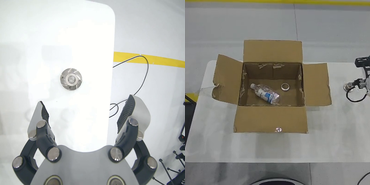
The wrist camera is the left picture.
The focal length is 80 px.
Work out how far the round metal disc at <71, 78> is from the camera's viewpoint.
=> Approximately 0.216 meters.
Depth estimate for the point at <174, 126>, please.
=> Approximately 1.442 meters.
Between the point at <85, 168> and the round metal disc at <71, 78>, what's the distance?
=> Approximately 0.190 meters.
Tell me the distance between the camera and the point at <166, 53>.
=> Approximately 1.074 meters.
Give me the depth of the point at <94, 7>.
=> Approximately 0.198 meters.
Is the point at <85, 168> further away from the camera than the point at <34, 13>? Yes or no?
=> No.
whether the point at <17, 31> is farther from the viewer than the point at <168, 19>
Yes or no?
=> No.
